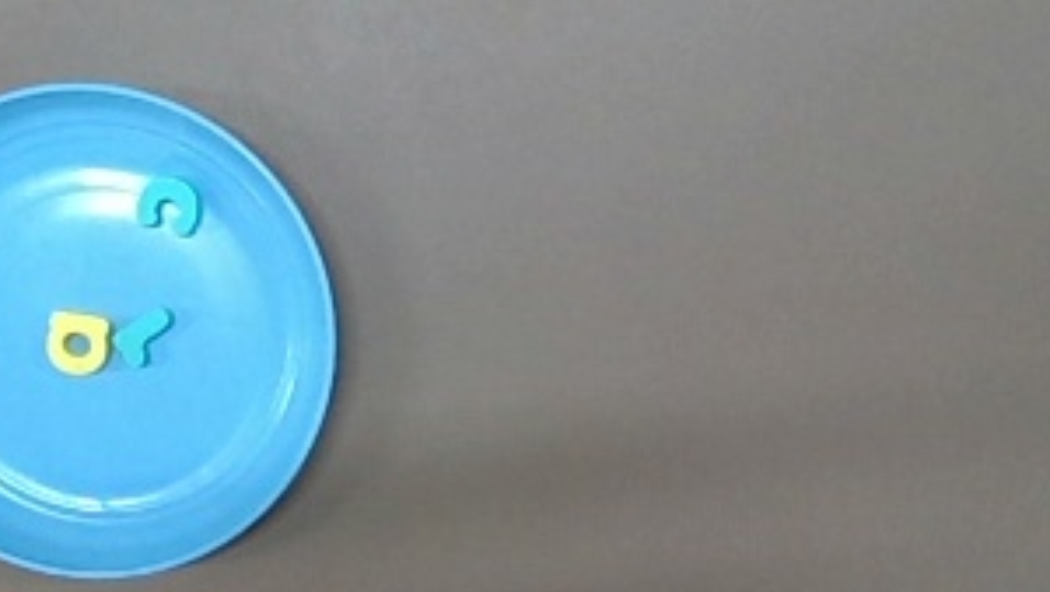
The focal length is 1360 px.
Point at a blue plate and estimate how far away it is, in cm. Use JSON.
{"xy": [85, 303], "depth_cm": 55.2}
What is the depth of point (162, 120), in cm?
52.7
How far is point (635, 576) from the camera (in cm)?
57.2
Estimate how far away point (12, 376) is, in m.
0.557
